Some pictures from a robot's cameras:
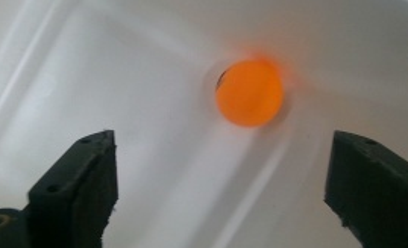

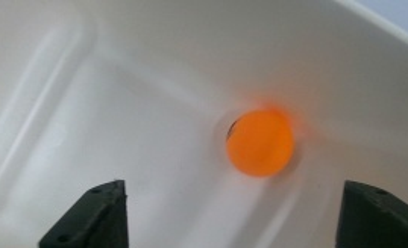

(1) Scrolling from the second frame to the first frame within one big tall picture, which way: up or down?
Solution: down
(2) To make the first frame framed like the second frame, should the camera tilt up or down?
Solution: up
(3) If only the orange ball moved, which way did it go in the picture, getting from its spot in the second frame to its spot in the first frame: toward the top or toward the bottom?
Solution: toward the top
